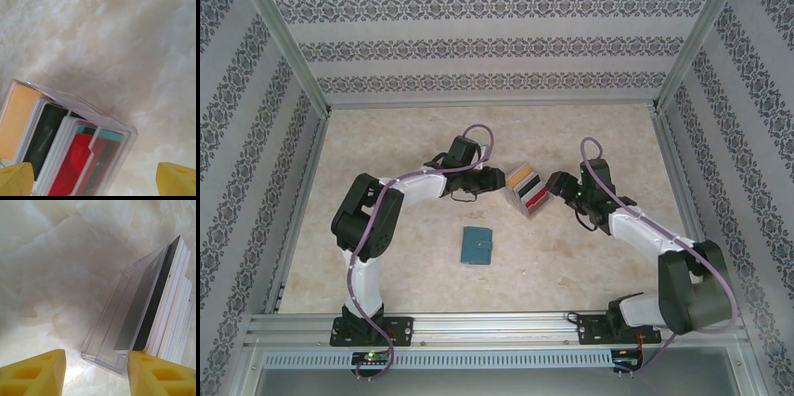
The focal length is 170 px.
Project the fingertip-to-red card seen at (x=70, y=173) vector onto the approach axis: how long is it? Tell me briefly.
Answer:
3.9 cm forward.
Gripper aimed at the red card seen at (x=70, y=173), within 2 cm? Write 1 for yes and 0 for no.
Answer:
0
